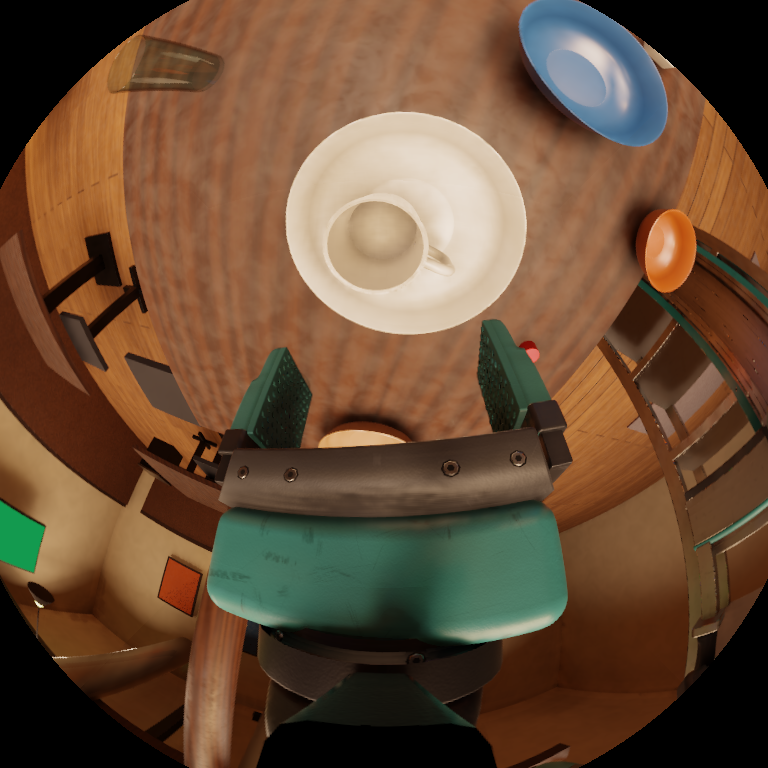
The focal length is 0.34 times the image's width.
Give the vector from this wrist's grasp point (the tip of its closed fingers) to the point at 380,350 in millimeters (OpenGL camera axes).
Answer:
(-7, 40, -269)

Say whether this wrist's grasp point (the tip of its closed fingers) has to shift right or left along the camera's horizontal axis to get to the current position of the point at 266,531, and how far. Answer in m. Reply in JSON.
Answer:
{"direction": "left", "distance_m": 0.031}

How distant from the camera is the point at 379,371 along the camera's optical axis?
43.2 cm

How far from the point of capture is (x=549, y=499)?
2.807 meters

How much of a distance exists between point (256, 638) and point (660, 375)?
5364 millimetres

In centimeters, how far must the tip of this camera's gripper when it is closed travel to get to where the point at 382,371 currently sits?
30.0

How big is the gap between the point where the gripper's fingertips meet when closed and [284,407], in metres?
0.055

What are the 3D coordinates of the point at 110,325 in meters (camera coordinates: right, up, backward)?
(-2.551, 0.546, -1.402)

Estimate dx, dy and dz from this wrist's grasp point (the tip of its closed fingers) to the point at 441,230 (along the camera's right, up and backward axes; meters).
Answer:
(0.064, 0.162, -0.122)

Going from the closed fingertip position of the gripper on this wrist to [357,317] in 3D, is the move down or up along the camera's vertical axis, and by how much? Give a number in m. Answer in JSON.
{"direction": "up", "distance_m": 0.066}

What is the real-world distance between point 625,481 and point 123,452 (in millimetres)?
8495

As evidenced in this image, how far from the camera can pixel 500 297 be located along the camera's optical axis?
309 mm

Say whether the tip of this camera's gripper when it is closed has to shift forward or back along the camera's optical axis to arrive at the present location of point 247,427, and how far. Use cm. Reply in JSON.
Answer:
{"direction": "back", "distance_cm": 4.0}

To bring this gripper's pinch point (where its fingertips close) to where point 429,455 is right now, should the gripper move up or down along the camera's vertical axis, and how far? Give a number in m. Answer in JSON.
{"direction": "down", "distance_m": 0.030}

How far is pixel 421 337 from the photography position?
37.3 cm

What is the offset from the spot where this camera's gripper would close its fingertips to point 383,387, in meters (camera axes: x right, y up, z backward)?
(-0.002, -0.018, -0.328)

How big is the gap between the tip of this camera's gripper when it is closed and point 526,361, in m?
0.068

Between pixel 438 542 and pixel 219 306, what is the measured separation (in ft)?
1.502

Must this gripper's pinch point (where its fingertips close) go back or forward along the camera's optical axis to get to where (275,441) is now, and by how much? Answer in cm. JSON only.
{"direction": "back", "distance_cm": 2.7}

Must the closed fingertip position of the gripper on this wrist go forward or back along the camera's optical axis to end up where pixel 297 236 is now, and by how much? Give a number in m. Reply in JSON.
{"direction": "forward", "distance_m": 0.103}
